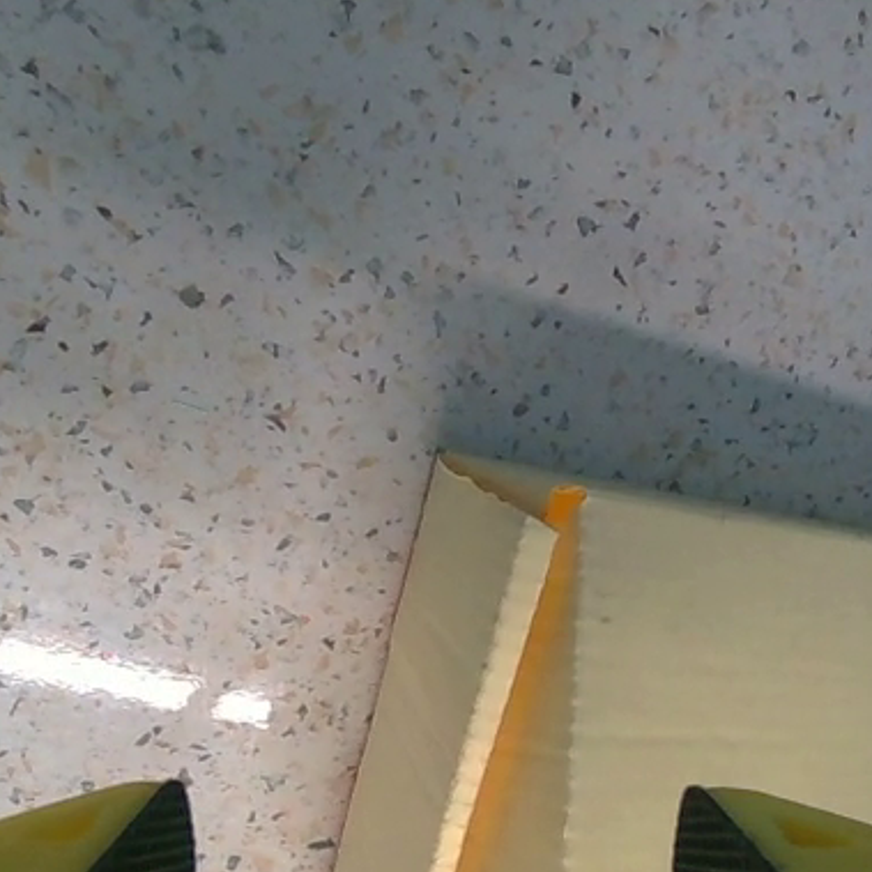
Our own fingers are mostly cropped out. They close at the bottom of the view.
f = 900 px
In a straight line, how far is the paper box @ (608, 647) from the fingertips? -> 5.0 centimetres
